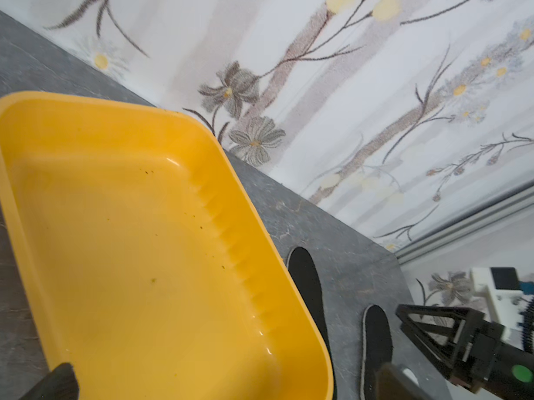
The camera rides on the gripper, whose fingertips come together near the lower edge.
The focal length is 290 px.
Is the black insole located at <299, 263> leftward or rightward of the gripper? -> right
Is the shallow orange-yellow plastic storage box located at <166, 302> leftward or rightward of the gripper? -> left
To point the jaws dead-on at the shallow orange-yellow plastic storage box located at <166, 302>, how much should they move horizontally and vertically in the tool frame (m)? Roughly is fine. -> 0.07 m left, 0.12 m down
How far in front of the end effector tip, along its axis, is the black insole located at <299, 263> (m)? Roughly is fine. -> 0.35 m
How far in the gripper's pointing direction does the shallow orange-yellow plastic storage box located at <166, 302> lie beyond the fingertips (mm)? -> 170 mm
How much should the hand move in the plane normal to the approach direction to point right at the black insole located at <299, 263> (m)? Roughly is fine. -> 0.12 m right, 0.20 m down
